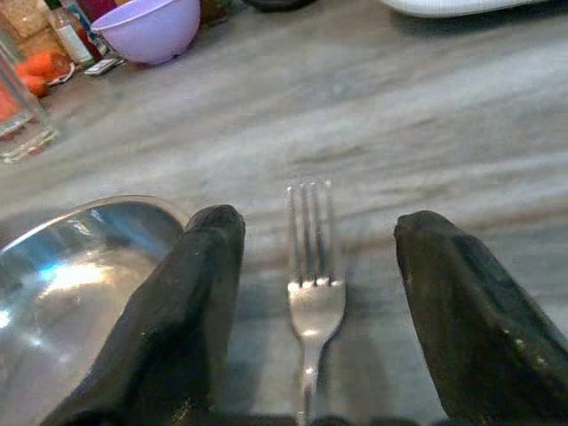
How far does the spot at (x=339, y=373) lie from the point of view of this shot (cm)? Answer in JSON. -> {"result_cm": 11.9}
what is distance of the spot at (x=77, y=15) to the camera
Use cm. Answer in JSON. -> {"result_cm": 52.2}
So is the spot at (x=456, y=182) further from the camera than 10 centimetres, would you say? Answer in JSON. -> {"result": true}
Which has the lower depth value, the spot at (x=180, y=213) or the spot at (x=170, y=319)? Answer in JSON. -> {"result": "spot at (x=170, y=319)"}
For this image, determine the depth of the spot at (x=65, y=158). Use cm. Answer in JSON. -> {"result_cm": 33.3}
